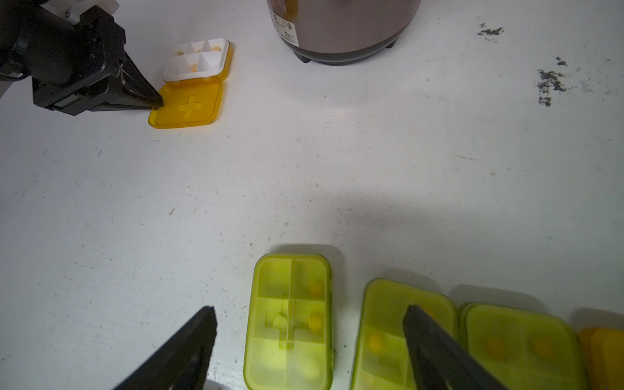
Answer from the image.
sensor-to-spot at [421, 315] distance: 86 millimetres.
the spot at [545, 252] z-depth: 183 millimetres.
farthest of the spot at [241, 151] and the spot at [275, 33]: The spot at [275, 33].
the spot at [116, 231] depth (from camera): 253 millimetres.
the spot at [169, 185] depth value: 264 millimetres.
